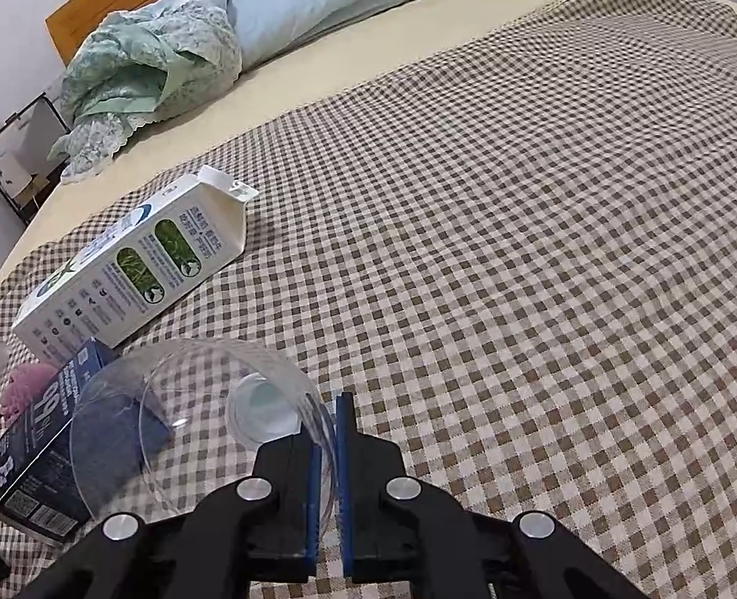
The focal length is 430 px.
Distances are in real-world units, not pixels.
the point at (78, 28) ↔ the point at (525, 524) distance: 1.97 meters.
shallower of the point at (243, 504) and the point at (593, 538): The point at (243, 504).
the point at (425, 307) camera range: 0.25 meters.
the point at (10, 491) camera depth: 0.16 meters.
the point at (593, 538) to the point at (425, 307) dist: 0.16 meters.
